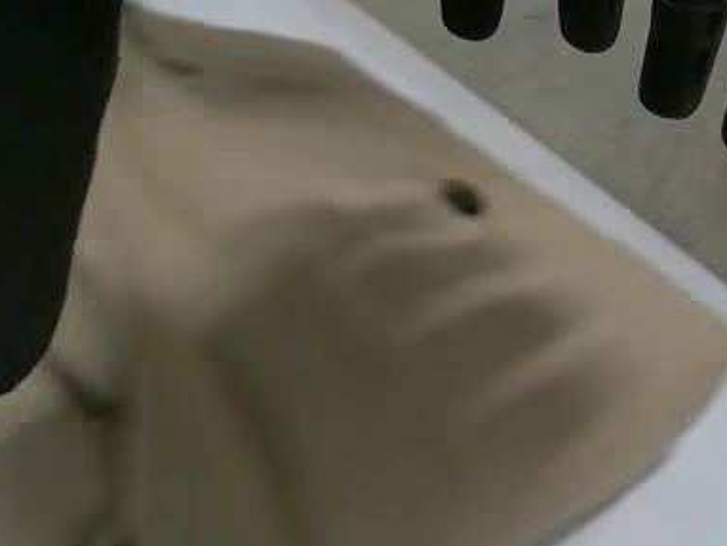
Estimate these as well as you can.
depth from camera for pixel [697, 467]
[cm] 30.9
Next, the distance between pixel [292, 0] and pixel [594, 198]. [cm] 33.0
Relative to the camera, is pixel [509, 78] nearer than pixel [594, 198]? Return a boolean. False
How far does the camera sit from pixel [579, 67]? [cm] 72.5
Depth to pixel [292, 0], please. [cm] 71.2
